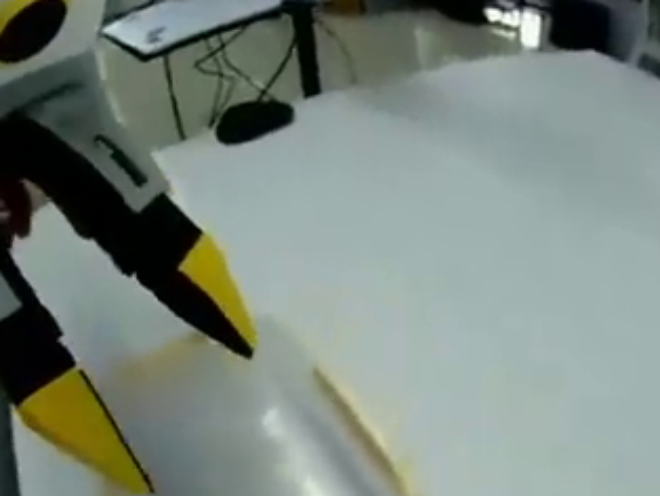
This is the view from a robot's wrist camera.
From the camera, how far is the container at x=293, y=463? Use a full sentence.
Looking through the camera, the container at x=293, y=463 is about 22.1 cm away.
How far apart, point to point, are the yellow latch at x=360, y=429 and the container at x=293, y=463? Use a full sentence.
The 3D distance between the yellow latch at x=360, y=429 and the container at x=293, y=463 comes to 4.2 cm.
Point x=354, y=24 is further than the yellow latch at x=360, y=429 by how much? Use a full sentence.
The difference in camera distance, point x=354, y=24 minus the yellow latch at x=360, y=429, is 373.4 cm.
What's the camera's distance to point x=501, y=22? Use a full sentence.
Point x=501, y=22 lies at roughly 397.5 cm from the camera.
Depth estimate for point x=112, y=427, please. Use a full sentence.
From the viewpoint of this photo, point x=112, y=427 is 11.1 cm away.
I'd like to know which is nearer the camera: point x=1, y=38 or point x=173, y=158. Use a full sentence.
Of point x=1, y=38 and point x=173, y=158, nearest the camera position is point x=1, y=38.
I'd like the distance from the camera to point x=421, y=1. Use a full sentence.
The photo places point x=421, y=1 at a depth of 441.0 cm.
